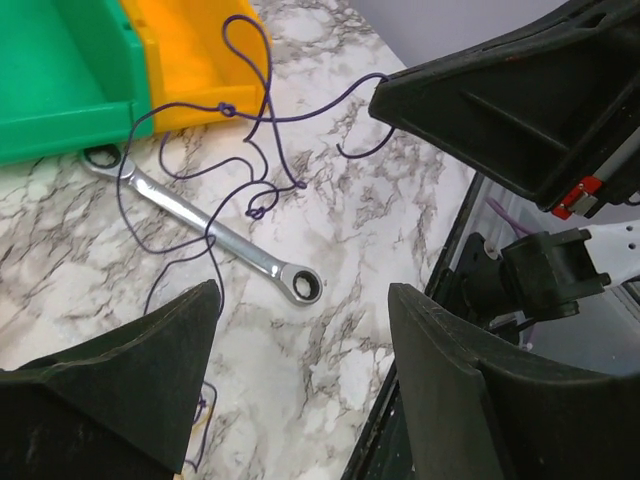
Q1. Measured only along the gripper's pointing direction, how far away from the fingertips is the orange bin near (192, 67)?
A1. Something like 30.5 centimeters.

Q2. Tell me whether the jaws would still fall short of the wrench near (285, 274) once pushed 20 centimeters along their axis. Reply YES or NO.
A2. NO.

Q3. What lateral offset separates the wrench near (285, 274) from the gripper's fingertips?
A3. For the wrench near (285, 274): 2.7 centimeters left.

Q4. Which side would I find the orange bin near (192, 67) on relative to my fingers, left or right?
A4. For the orange bin near (192, 67), it's left.

